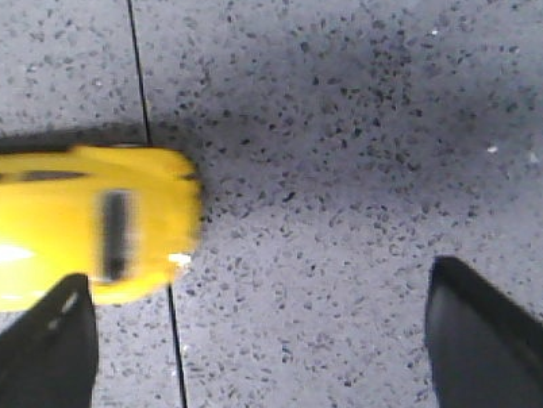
Approach-axis distance from fingertips to the yellow beetle at (6, 223), please.
Options: 38 mm | 21 mm | 69 mm
69 mm
For this frame, decide whether the end effector is aligned with the yellow beetle at (6, 223) to within 38 mm.
Options: Yes | No
No
